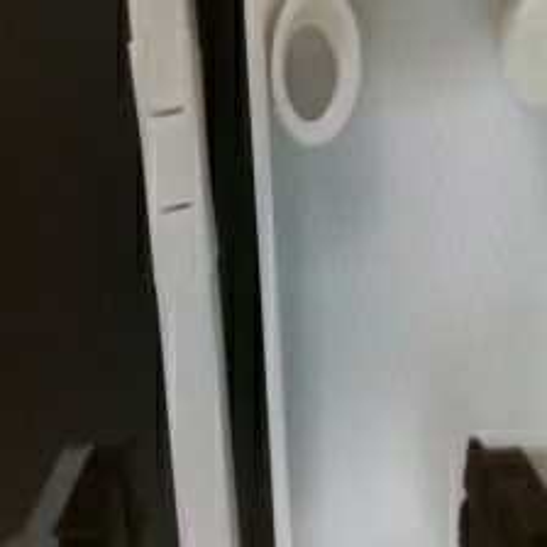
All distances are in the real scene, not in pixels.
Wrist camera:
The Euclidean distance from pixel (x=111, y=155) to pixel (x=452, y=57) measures 6.0 in.
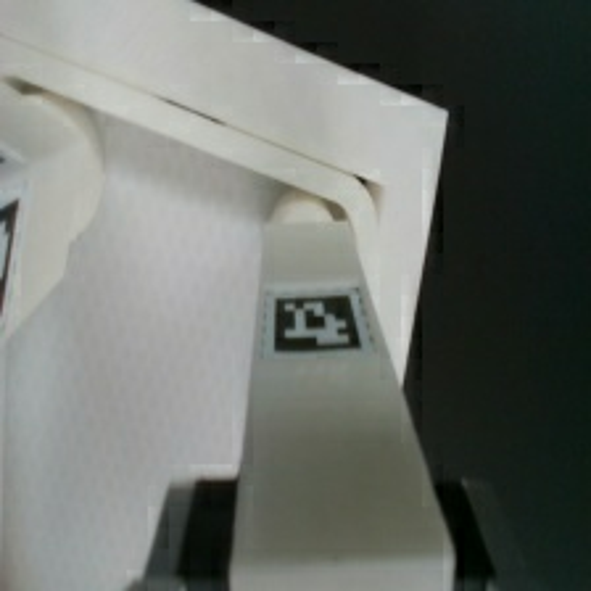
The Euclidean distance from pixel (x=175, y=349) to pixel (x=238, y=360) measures 1.1 in.
